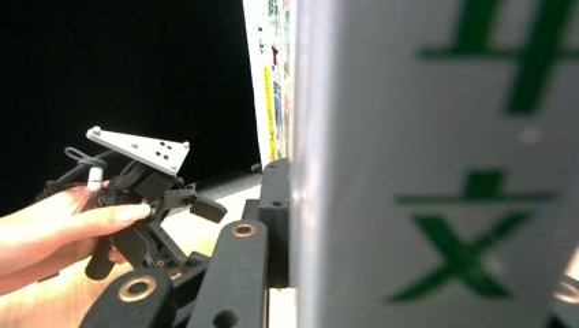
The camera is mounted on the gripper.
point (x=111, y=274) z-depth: 34.7 cm
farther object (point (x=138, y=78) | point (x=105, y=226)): point (x=138, y=78)
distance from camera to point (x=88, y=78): 99.3 cm
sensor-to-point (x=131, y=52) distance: 104.6 cm
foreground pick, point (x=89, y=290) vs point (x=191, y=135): point (x=89, y=290)
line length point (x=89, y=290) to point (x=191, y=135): 106.1 cm
